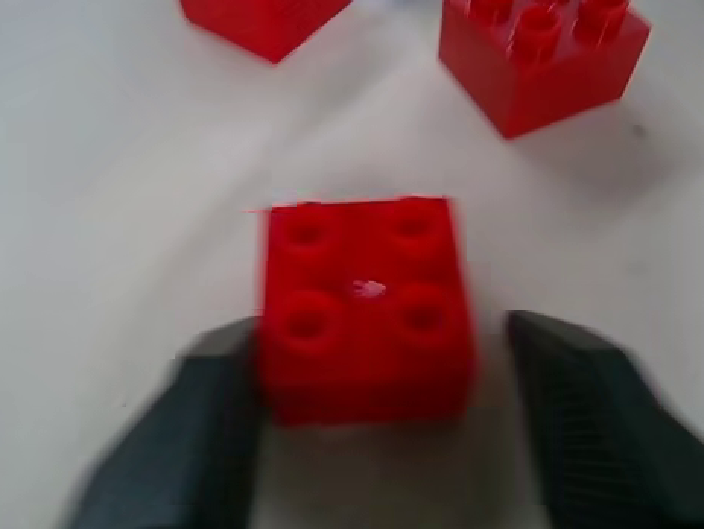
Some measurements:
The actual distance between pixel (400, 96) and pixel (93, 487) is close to 10.9 cm.
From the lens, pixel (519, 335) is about 10.0 cm away.
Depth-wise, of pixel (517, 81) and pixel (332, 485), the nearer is pixel (332, 485).
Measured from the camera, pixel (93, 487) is 6.5 cm away.
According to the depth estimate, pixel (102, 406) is 10.1 cm from the camera.
